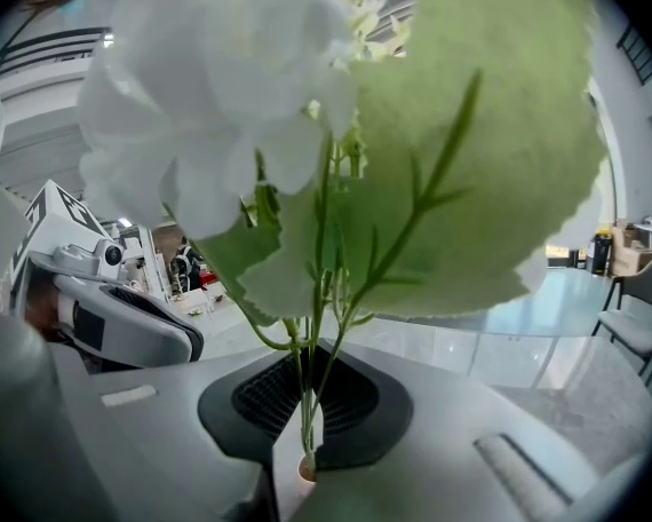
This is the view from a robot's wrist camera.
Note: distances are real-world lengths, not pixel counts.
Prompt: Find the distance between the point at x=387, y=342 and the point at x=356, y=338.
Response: about 86 mm

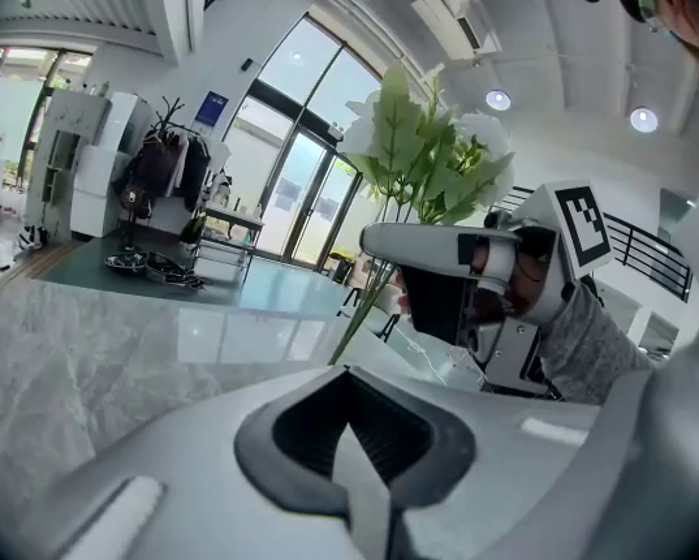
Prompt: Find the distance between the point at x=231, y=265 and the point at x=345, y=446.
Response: about 2510 mm

